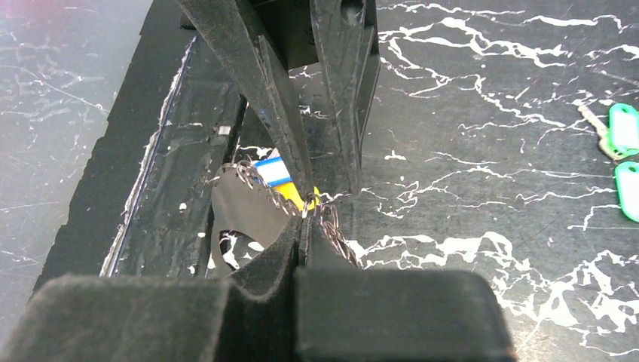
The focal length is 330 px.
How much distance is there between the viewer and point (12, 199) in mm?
270

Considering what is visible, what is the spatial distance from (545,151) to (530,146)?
11mm

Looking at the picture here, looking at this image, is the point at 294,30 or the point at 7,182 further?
the point at 7,182

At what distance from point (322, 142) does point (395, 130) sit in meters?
0.061

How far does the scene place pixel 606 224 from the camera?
0.230 meters

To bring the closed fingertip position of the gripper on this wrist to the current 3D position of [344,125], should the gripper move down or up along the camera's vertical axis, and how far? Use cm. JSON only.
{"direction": "up", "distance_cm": 4.2}

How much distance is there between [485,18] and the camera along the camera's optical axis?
31.5 centimetres

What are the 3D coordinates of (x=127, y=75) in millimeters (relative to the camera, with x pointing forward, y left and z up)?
(316, 188, 106)

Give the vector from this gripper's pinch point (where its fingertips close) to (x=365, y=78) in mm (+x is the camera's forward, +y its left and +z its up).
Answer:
(18, -31, 72)

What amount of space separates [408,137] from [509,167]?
0.264 feet

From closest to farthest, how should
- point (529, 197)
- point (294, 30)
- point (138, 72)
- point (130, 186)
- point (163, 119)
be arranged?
point (294, 30) < point (529, 197) < point (130, 186) < point (163, 119) < point (138, 72)

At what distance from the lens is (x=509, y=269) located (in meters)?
0.223

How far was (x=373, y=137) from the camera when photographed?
27.1 cm

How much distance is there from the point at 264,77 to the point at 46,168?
26.5 centimetres

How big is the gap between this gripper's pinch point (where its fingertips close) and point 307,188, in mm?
16

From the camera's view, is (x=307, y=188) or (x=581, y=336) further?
(x=581, y=336)

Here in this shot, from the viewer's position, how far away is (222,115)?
0.292 m

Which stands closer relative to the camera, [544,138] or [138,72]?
[544,138]

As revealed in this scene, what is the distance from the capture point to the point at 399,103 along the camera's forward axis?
0.282 meters

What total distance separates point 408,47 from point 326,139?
0.125m

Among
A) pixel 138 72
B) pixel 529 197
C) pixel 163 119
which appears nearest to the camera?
pixel 529 197

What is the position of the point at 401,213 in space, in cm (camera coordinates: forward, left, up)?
(24.4, -6.1, -2.2)

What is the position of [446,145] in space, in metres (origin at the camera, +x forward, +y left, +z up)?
(0.264, -0.102, 0.031)

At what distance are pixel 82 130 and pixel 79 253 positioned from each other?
0.115 m

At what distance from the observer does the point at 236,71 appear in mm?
127

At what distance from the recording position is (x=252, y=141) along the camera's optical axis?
27.8 centimetres

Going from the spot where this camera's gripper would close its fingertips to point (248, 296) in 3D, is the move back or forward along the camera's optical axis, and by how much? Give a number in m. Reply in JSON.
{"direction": "back", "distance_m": 0.107}
